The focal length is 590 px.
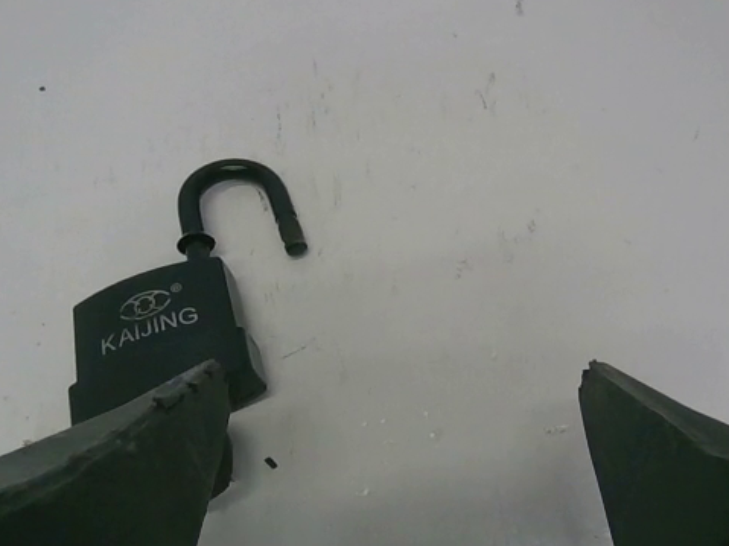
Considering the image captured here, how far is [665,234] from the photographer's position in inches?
8.10

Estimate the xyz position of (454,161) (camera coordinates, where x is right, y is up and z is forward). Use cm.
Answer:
(3.6, 4.4, 23.8)

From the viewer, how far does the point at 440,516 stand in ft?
0.56

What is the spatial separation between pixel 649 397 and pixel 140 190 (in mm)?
215

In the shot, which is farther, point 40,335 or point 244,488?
point 40,335

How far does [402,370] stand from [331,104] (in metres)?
0.13

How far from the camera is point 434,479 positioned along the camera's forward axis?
0.18 m

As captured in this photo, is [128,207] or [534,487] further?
[128,207]

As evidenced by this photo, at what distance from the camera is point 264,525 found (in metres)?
0.18

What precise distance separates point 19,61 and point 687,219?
318 millimetres

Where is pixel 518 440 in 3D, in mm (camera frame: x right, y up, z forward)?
(48, -52, 178)

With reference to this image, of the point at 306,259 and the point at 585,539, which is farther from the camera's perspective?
the point at 306,259

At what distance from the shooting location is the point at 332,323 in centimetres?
21.0

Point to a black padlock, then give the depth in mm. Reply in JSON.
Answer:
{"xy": [151, 326], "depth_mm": 190}

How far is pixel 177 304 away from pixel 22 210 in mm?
113

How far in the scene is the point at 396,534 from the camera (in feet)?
0.56

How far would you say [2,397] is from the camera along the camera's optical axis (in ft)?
0.71

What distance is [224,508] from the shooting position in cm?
18.3
